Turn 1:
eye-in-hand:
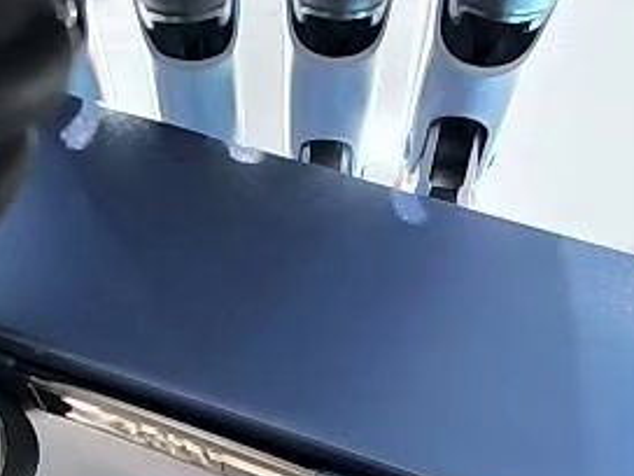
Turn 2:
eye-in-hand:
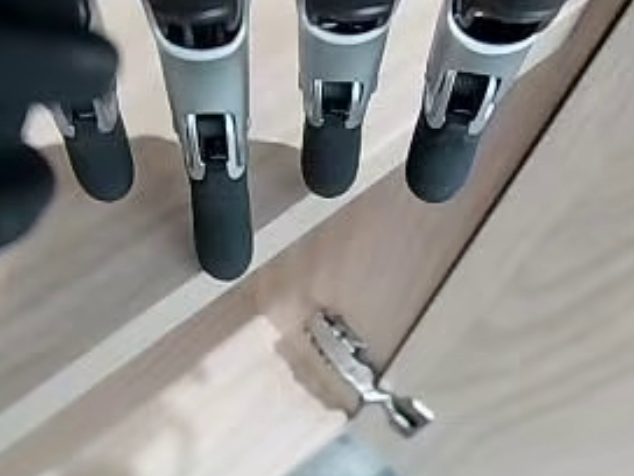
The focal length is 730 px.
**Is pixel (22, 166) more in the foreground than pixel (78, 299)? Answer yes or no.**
Yes

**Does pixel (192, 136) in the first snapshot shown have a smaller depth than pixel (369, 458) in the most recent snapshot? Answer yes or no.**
Yes

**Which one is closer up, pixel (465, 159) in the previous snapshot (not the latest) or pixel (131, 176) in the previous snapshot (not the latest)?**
Pixel (131, 176) in the previous snapshot (not the latest)

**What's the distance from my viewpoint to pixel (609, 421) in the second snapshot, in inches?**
About 14 inches

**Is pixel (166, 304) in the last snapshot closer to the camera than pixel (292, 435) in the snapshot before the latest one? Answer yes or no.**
No

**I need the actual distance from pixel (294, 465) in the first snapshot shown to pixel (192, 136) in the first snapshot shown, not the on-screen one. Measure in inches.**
About 2 inches

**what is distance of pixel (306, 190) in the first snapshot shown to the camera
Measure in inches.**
About 5 inches

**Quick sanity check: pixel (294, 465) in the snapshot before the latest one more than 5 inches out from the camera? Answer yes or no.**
No

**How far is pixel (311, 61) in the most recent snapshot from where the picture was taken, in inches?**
About 6 inches

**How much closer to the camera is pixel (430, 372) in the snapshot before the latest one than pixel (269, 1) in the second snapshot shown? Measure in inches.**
4 inches

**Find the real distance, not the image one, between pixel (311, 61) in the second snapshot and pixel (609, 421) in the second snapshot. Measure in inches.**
About 11 inches

